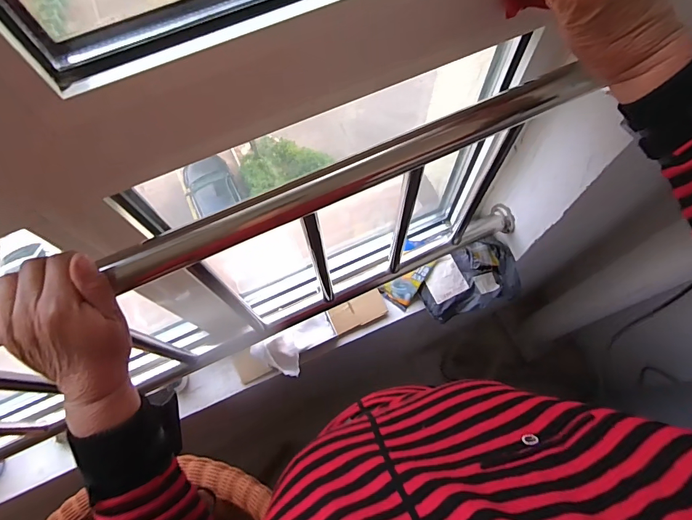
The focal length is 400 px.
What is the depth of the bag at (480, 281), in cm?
82.8
